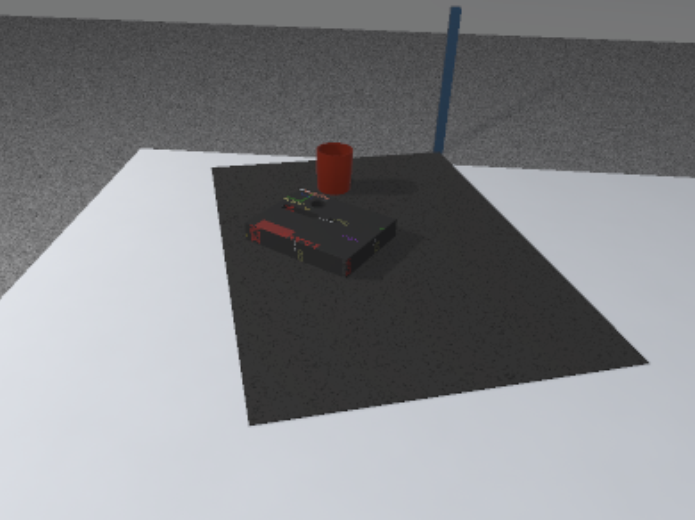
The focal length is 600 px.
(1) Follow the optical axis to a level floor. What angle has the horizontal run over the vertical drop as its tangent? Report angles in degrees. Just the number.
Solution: 58
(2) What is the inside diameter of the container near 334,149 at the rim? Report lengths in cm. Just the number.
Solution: 4
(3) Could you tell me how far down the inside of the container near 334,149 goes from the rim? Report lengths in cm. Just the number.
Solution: 4
